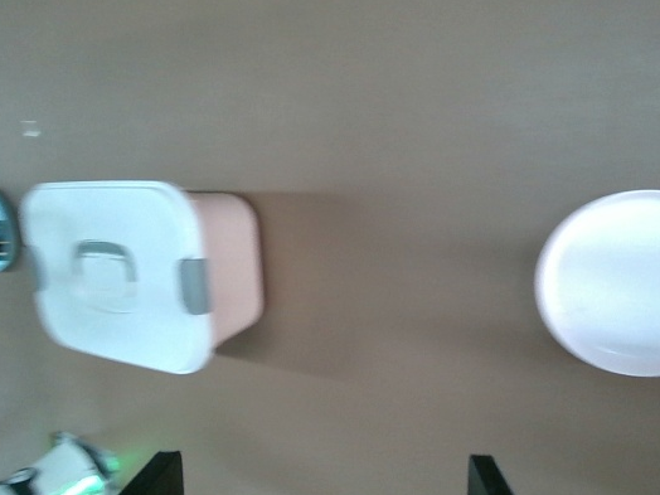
What is the fingertip distance to the pink plate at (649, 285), in cm? Number only. 42.7
